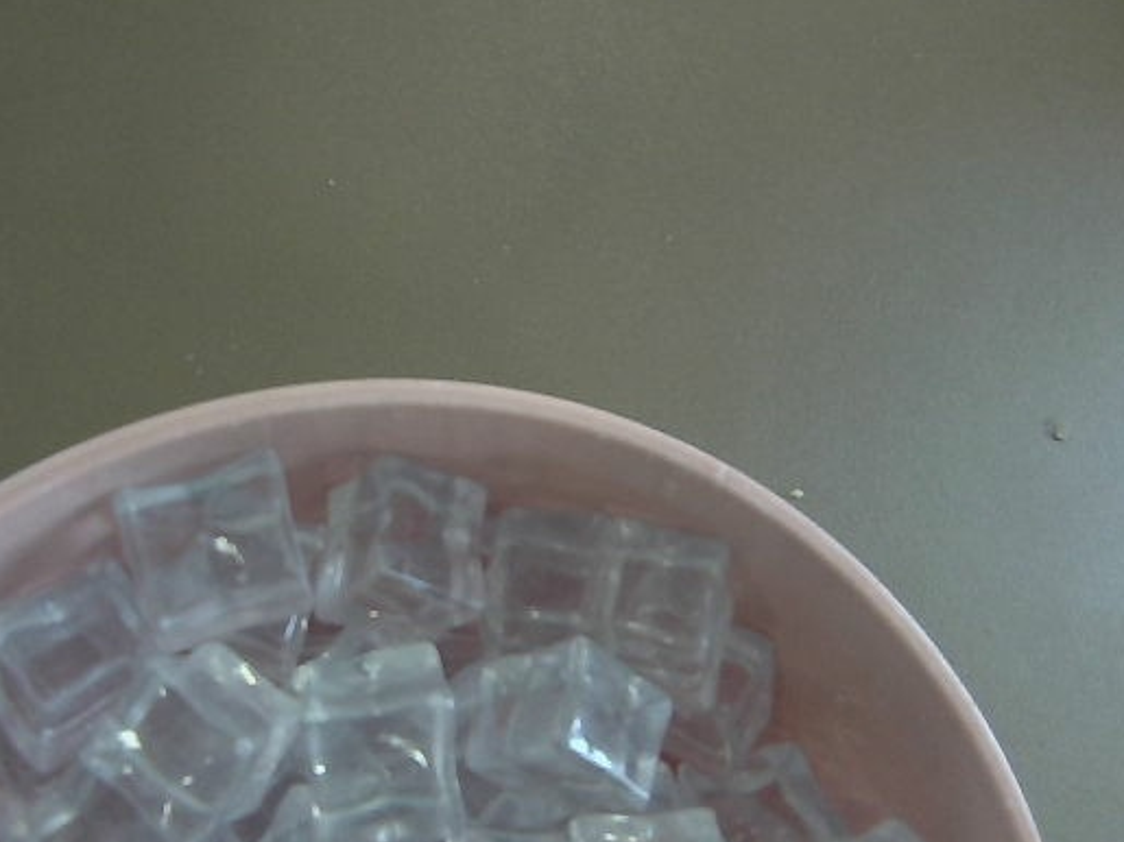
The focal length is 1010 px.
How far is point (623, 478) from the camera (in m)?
0.153
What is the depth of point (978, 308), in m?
0.275
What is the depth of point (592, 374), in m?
0.250
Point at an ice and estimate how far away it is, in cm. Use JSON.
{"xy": [214, 557], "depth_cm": 15.6}
